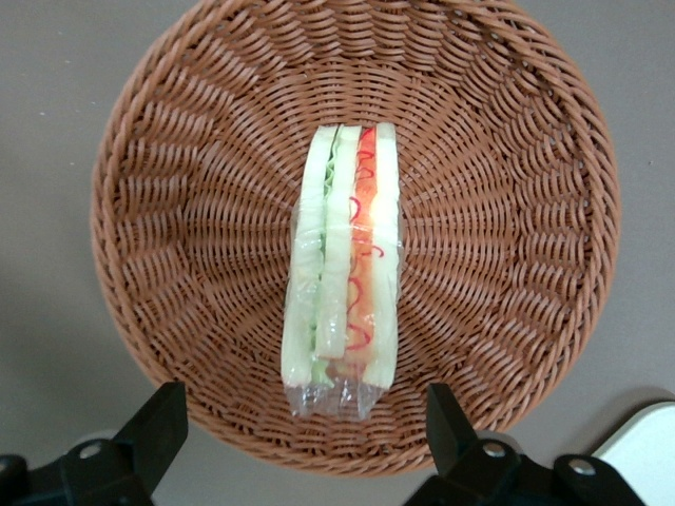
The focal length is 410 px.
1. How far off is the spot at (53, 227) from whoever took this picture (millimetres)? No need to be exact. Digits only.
287
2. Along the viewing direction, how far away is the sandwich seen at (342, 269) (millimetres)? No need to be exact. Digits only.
180
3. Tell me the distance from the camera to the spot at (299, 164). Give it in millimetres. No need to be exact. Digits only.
256
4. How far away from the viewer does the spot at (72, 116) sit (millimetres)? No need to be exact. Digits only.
273
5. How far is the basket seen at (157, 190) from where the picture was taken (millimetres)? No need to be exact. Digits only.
249
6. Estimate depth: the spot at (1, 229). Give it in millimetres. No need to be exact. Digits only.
288
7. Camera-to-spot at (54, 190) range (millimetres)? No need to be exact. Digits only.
282
